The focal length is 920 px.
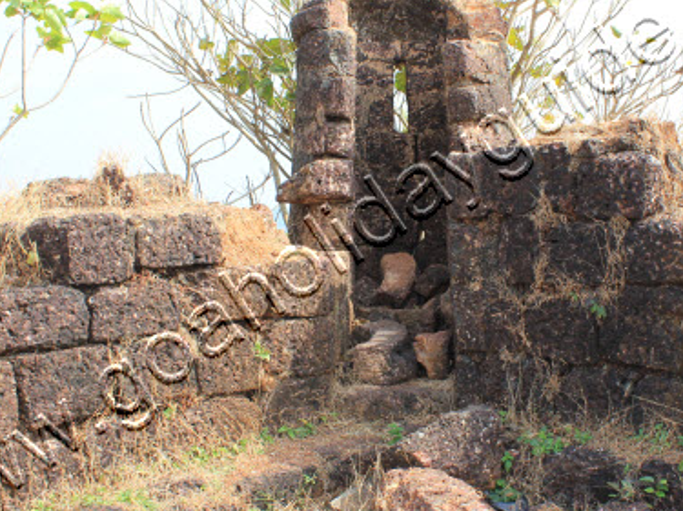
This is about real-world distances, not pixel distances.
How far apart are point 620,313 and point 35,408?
4004 mm

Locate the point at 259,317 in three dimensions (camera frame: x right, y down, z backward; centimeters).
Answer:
(-64, 49, -739)

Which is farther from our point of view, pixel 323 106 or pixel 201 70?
pixel 201 70

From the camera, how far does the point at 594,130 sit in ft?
22.5

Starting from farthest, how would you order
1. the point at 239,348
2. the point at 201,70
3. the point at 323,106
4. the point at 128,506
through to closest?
the point at 201,70 > the point at 323,106 > the point at 239,348 > the point at 128,506

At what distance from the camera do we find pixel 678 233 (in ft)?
19.5

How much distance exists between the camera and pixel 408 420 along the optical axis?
7.41m

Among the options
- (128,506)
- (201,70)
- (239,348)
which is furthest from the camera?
(201,70)

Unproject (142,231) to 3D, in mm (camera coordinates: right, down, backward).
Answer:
(-1434, -175, -6796)

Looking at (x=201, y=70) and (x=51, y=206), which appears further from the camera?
(x=201, y=70)

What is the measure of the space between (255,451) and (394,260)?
3.27 meters

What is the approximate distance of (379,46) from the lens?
34.0 feet

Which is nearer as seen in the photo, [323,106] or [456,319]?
[456,319]

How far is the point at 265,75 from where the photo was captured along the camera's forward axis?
14456 millimetres

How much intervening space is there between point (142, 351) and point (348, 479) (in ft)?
5.73

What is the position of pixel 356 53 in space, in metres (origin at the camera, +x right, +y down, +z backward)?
(0.15, -2.11, -9.56)

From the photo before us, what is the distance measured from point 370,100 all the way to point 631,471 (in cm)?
584

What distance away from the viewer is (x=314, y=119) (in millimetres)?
9006

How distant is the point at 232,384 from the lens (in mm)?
7213

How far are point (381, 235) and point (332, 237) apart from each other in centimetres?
101

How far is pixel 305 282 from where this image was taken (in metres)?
7.58

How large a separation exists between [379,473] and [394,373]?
6.56 feet

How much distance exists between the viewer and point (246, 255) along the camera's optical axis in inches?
302
